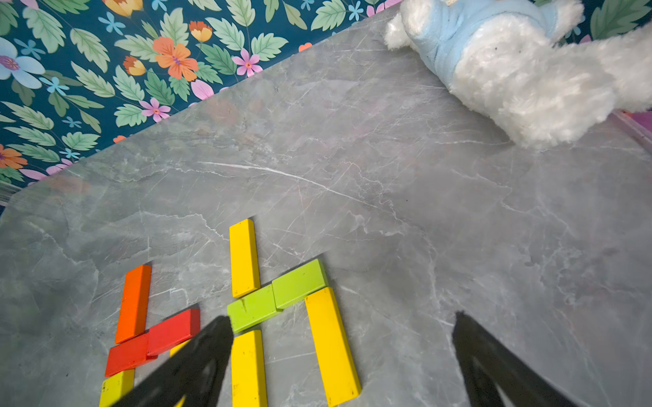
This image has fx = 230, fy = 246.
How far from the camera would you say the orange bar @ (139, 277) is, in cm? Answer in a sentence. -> The orange bar @ (139, 277) sits 32.3 cm from the camera.
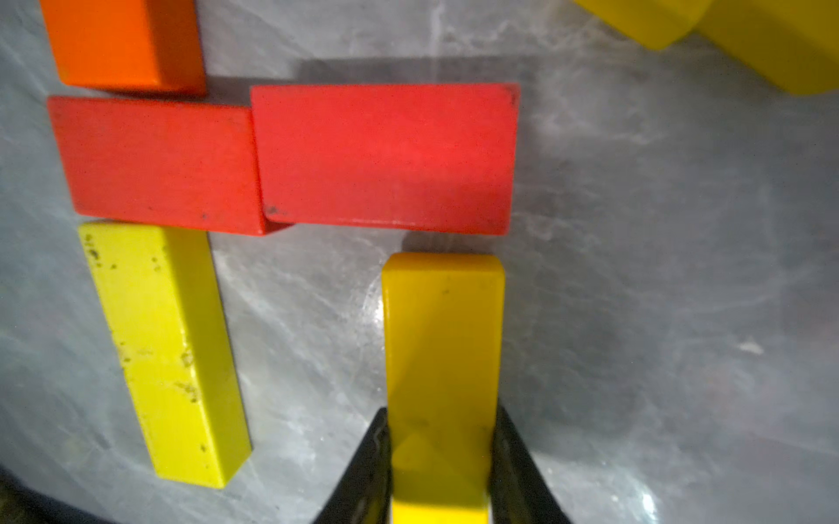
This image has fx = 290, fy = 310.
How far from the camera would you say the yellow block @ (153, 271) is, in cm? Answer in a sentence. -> The yellow block @ (153, 271) sits 8.5 cm from the camera.
